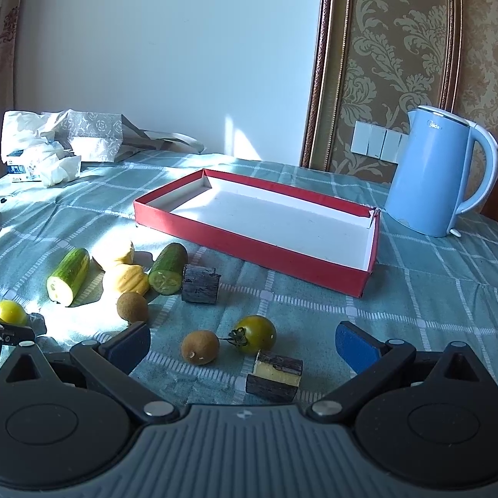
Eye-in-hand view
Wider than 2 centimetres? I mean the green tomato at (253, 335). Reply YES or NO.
YES
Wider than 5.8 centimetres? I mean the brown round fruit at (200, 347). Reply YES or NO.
NO
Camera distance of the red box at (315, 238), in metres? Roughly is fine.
I'd estimate 0.39 metres.
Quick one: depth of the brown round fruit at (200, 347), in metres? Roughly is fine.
It's about 0.20 metres away.
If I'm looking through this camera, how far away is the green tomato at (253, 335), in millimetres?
Depth: 214 millimetres.
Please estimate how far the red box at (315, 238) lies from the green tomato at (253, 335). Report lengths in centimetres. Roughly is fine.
22 centimetres or so.
